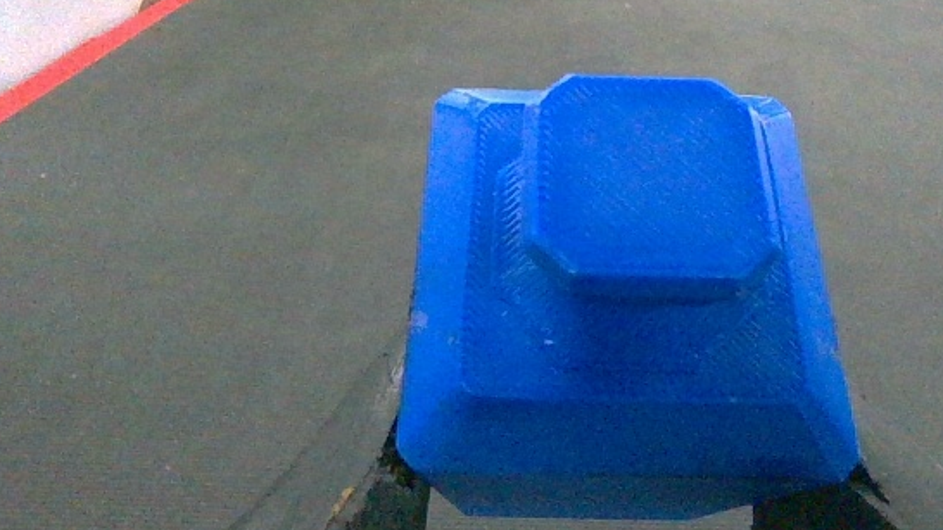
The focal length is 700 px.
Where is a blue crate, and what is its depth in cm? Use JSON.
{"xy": [622, 354], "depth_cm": 6.8}
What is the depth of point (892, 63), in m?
0.879
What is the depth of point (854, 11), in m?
1.075
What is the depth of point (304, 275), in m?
0.459
